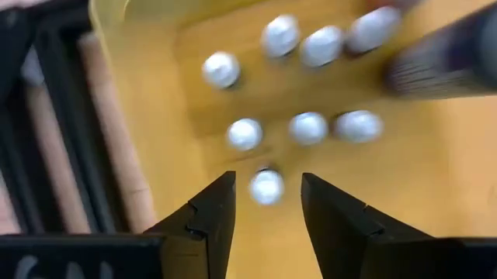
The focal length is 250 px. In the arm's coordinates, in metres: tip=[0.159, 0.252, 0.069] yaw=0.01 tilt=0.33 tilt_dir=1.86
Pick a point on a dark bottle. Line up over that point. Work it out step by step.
Dark bottle: at (444, 68)
Where the gripper would land: (274, 172)
Error right in the picture ≈ 0.073 m
Error up in the picture ≈ 0.050 m
Picture right, in the arm's axes = (cos(yaw), sin(yaw)) = (cos(0.01), sin(0.01)) = (1.000, 0.010)
Picture up, in the arm's axes = (-sin(yaw), cos(yaw)) = (-0.010, 1.000)
Move = error right × picture right + error up × picture up = 0.073 × (1.000, 0.010) + 0.050 × (-0.010, 1.000) = (0.072, 0.051) m
Target = tip + move = (0.159, 0.252) + (0.072, 0.051) = (0.231, 0.303) m
Distance to move = √(0.072² + 0.051²) = 0.088 m
Lined up before the move (within 0.02 m)? 0.088 ≥ 0.02, so no
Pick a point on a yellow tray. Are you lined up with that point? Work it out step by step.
Yellow tray: at (420, 173)
Where the gripper would land: (274, 172)
Error right in the picture ≈ 0.098 m
Error up in the picture ≈ -0.005 m
Picture right, in the arm's axes = (cos(yaw), sin(yaw)) = (cos(0.01), sin(0.01)) = (1.000, 0.010)
Picture up, in the arm's axes = (-sin(yaw), cos(yaw)) = (-0.010, 1.000)
Move = error right × picture right + error up × picture up = 0.098 × (1.000, 0.010) + (-0.005) × (-0.010, 1.000) = (0.098, -0.004) m
Target = tip + move = (0.159, 0.252) + (0.098, -0.004) = (0.257, 0.248) m
Distance to move = √(0.098² + (-0.004)²) = 0.098 m
Lined up (within 0.02 m)? 0.098 ≥ 0.02, so no
